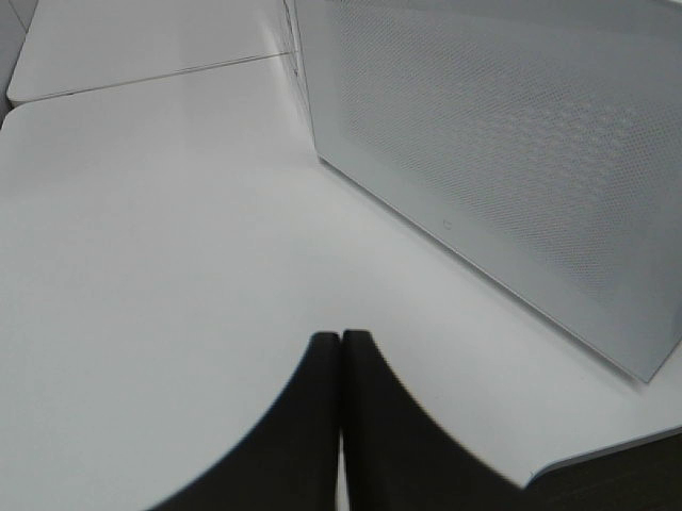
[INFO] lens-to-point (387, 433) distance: 8 cm
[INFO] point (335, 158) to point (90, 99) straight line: 36 cm
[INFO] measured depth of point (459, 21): 31 cm
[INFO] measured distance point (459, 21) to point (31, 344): 41 cm
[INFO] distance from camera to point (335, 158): 52 cm
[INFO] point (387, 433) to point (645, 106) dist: 24 cm
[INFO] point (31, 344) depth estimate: 43 cm
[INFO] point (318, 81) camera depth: 47 cm
